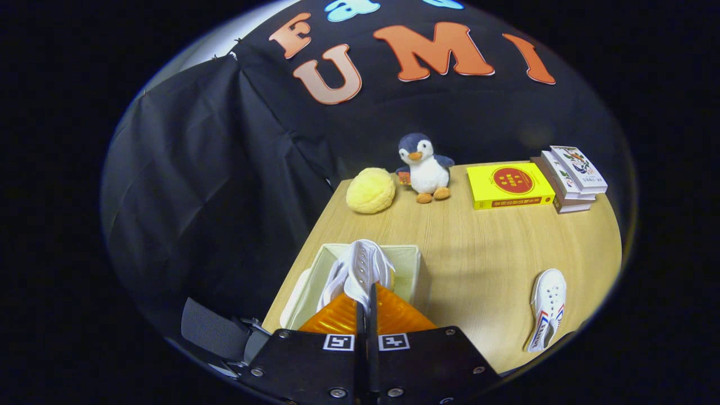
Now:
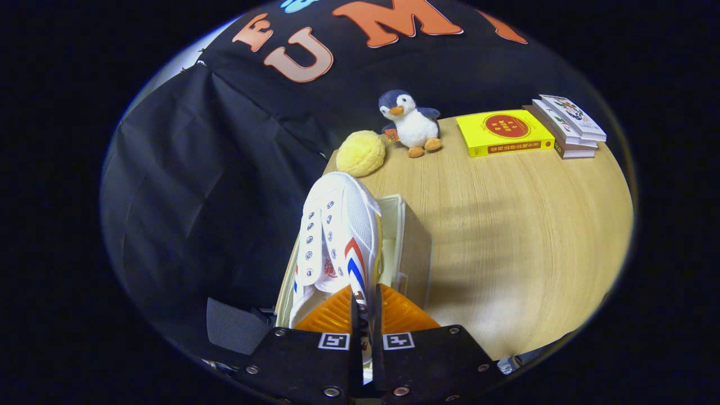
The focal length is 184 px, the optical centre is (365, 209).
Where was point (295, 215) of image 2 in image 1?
[292, 238]
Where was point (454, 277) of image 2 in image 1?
[445, 318]
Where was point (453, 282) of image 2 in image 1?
[444, 321]
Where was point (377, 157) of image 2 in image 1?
[387, 198]
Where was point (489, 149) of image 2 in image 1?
[493, 204]
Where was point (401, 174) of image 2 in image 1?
[407, 218]
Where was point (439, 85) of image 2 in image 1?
[456, 131]
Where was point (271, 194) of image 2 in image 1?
[271, 211]
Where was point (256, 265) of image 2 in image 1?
[242, 277]
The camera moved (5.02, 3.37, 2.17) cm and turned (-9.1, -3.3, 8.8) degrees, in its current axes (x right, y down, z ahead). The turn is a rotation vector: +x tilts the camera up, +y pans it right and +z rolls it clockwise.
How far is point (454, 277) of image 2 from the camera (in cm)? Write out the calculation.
Same point in image 1: (445, 318)
Lens distortion: too large to triangulate
Estimated depth ≈ 29.4 cm
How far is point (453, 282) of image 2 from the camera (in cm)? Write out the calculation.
Same point in image 1: (444, 321)
Lens distortion: too large to triangulate
Estimated depth ≈ 29.0 cm
